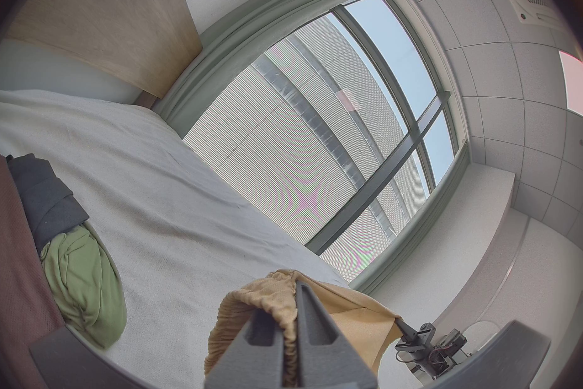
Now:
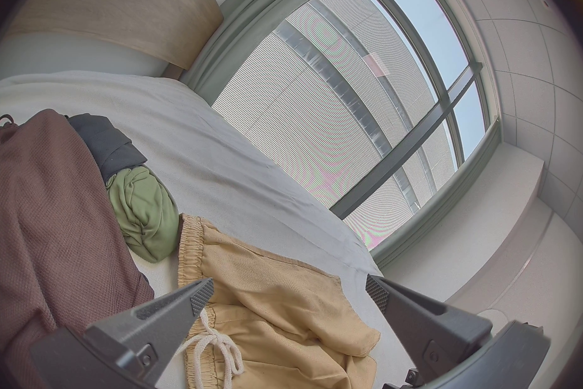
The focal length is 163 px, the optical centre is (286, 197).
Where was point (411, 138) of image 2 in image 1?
[384, 170]
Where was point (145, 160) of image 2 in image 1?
[86, 218]
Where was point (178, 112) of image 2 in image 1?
[141, 146]
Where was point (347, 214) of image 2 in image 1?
[325, 248]
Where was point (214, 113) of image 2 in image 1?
[184, 146]
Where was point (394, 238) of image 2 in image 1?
[373, 268]
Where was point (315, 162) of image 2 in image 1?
[289, 197]
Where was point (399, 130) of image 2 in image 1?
[372, 162]
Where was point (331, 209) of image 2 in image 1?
[308, 244]
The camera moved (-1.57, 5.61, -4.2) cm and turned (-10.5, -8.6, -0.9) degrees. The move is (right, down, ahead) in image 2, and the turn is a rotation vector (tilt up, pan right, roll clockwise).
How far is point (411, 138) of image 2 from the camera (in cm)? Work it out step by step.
In image 1: (384, 170)
Lens distortion: too large to triangulate
Estimated depth ≈ 121.0 cm
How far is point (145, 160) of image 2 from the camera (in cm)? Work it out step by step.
In image 1: (86, 218)
Lens distortion: too large to triangulate
Estimated depth ≈ 19.9 cm
